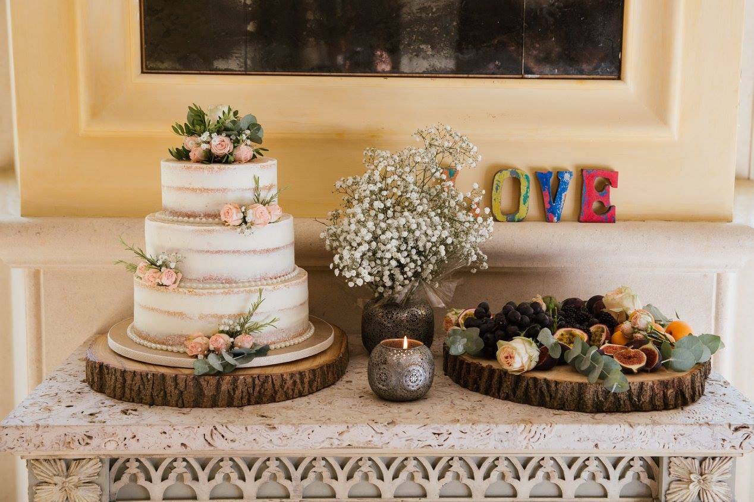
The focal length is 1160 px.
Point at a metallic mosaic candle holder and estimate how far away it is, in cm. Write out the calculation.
Position in the image: (400, 369)
Edge pixels: (367, 373), (433, 365)
Apparent size = √((433 − 367)² + (373 − 365)²) = 66 px
Real size ≈ 9.0 cm
Depth = focal length × real size / apparent size = 1160 × 9.0 / 66 = 158.2 cm
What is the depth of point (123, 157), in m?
1.852
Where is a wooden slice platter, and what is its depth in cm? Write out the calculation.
Position in the image: (576, 387)
Edge pixels: (445, 373), (703, 393)
Apparent size = √((703 − 445)² + (393 − 373)²) = 259 px
Real size ≈ 34.6 cm
Depth = focal length × real size / apparent size = 1160 × 34.6 / 259 = 155.0 cm
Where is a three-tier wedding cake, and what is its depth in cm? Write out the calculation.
Position in the image: (219, 260)
Edge pixels: (211, 163), (216, 331)
Apparent size = √((216 − 211)² + (331 − 163)²) = 168 px
Real size ≈ 23.0 cm
Depth = focal length × real size / apparent size = 1160 × 23.0 / 168 = 158.8 cm
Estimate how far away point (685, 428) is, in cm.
150.3
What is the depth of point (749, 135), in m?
2.036
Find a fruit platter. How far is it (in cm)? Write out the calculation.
Position in the image: (579, 354)
Edge pixels: (443, 347), (708, 361)
Apparent size = √((708 − 443)² + (361 − 347)²) = 265 px
Real size ≈ 36.2 cm
Depth = focal length × real size / apparent size = 1160 × 36.2 / 265 = 158.5 cm
